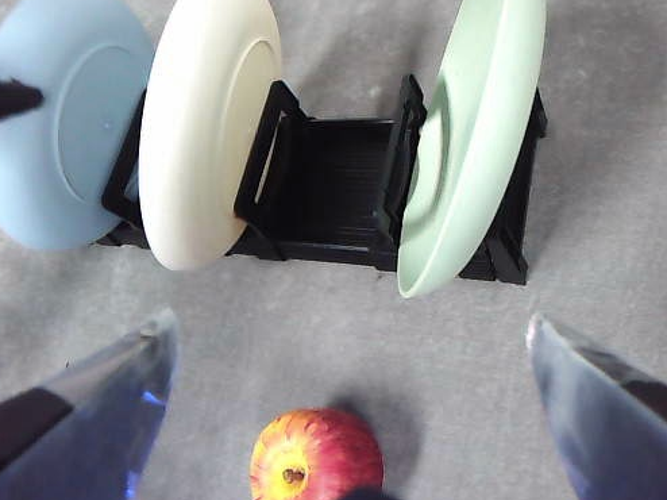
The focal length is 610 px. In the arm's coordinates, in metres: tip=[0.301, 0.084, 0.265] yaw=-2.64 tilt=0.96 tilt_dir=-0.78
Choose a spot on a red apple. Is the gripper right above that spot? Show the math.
Red apple: pixel (315, 470)
Going straight down, the gripper lands at: (519, 481)
Offset right in the image ≈ -0.097 m
Offset up in the image ≈ 0.001 m
Image right, in the arm's axes = (cos(yaw), sin(yaw)) = (cos(-2.64), sin(-2.64)) = (-0.877, -0.481)
Image up, in the arm's axes = (-sin(yaw), cos(yaw)) = (0.481, -0.877)
Move = offset right * image right + offset up * image up = -0.097 * (-0.877, -0.481) + 0.001 * (0.481, -0.877) = (0.086, 0.046) m
Target = tip + move = (0.301, 0.084) + (0.086, 0.046) = (0.387, 0.130) m
Distance to move = sqrt(0.086^2 + 0.046^2) = 0.098 m
Lined up (within 0.02 m)? 0.098 >= 0.02, so no
